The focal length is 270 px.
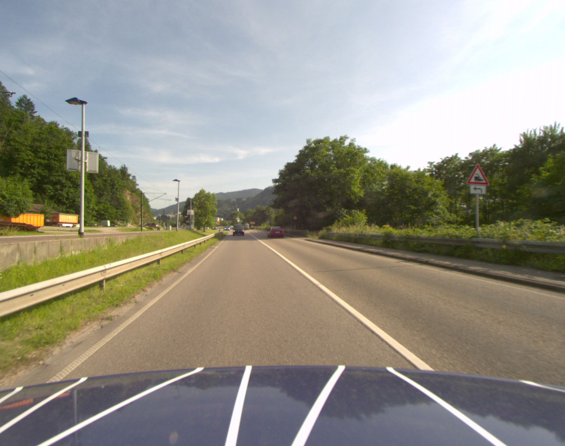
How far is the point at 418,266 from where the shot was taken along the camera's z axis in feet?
34.1

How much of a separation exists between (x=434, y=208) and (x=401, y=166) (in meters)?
11.1

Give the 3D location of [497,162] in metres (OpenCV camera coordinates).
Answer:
(38.00, -10.79, 55.11)

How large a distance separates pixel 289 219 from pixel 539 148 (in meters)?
42.0

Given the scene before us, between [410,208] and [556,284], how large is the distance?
34.5 m

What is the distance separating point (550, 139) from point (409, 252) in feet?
174

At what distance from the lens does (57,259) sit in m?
6.63

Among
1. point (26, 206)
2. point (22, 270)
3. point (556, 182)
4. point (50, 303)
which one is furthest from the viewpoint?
point (556, 182)

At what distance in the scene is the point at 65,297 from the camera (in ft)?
13.5

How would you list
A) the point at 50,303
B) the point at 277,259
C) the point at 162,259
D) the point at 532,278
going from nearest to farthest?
the point at 50,303 → the point at 532,278 → the point at 162,259 → the point at 277,259

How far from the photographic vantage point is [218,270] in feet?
33.8

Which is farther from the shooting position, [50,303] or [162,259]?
[162,259]

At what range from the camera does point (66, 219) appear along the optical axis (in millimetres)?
66559

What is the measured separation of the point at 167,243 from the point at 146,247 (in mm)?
2548

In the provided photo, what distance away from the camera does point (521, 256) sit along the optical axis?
28.5 ft

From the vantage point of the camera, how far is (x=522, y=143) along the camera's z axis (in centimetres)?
5485

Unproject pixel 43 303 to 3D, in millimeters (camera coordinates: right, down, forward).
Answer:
(-3608, 1208, 3690)

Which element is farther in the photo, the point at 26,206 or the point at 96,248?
the point at 26,206

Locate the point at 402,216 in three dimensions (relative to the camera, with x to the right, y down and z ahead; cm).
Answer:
(1564, -87, 3922)

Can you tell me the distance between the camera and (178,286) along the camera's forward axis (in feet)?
24.9

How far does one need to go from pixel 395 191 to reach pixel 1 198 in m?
44.0

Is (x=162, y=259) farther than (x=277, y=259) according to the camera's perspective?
No

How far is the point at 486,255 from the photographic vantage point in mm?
9874
